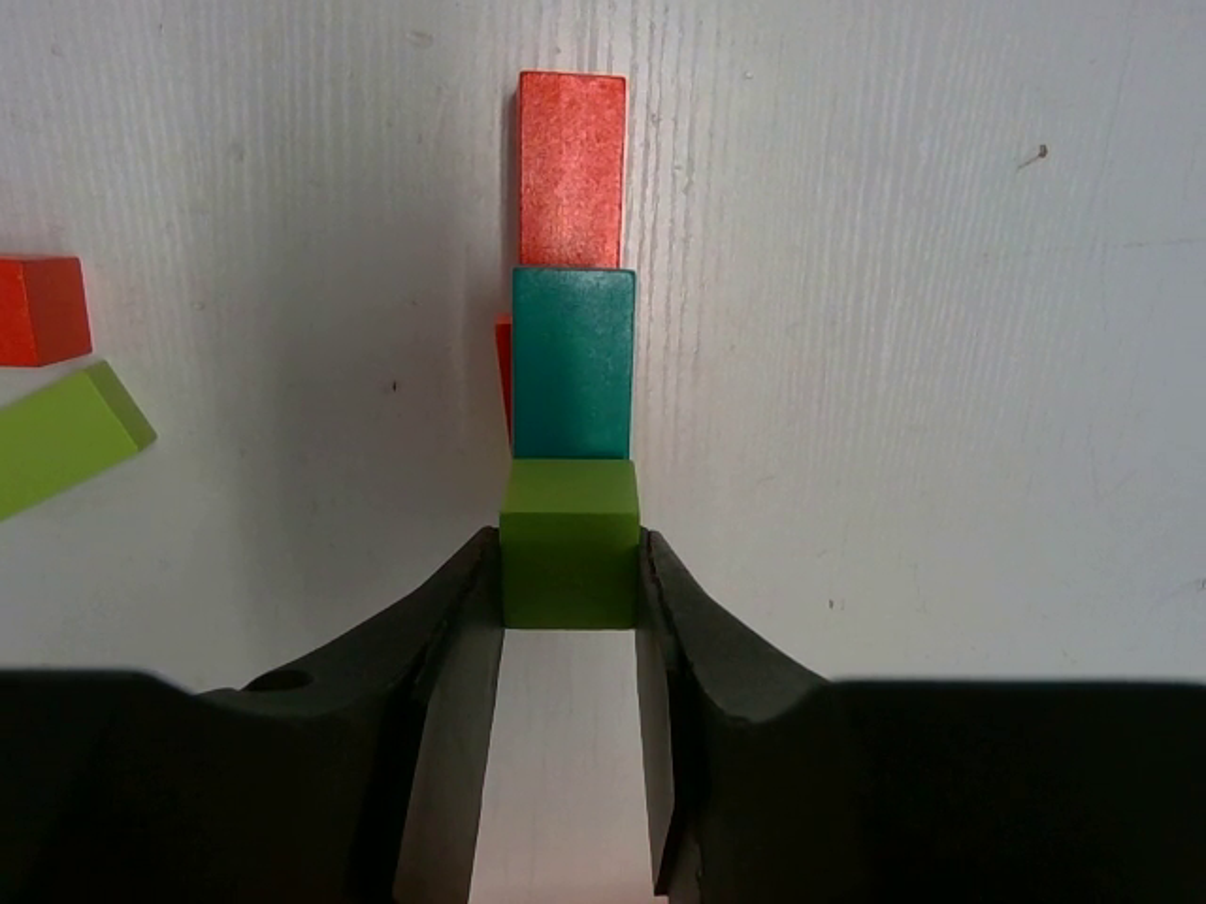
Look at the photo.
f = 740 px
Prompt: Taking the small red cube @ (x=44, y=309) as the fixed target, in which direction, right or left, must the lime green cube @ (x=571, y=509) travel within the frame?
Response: left

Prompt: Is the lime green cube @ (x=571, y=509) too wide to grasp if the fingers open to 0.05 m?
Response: Nope.

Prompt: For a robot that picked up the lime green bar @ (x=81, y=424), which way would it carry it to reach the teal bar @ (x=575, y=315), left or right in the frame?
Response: right

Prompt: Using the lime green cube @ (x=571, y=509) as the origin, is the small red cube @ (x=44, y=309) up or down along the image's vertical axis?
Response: up

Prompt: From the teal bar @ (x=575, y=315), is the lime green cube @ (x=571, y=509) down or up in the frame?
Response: down

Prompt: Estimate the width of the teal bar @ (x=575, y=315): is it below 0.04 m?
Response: Yep.

